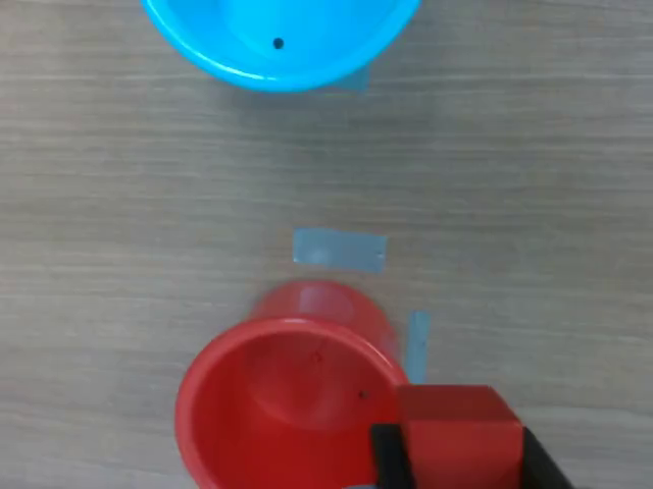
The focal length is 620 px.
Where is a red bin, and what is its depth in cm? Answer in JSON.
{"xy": [282, 397], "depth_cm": 31.1}
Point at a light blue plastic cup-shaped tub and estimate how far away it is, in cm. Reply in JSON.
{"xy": [259, 45], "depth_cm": 26.6}
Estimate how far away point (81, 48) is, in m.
0.282
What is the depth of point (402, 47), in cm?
26.8
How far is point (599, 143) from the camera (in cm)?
27.0
